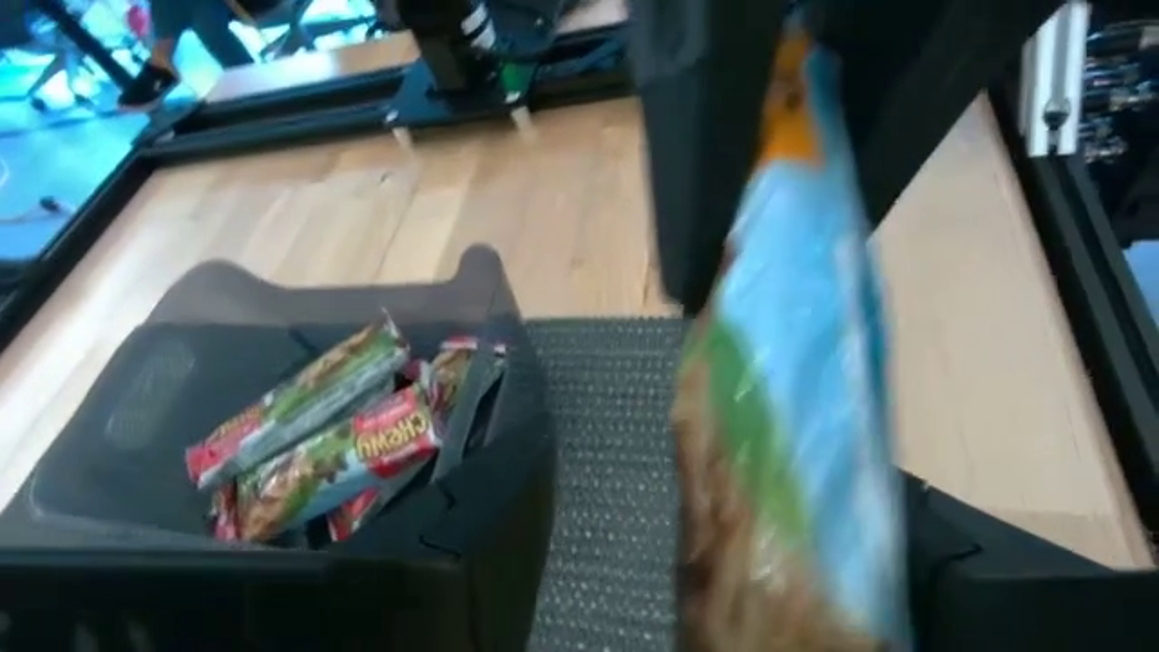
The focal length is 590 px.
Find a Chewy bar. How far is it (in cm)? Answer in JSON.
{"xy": [355, 368], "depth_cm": 28.6}
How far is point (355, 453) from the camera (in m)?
0.261
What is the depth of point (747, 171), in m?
0.090
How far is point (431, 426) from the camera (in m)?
0.260
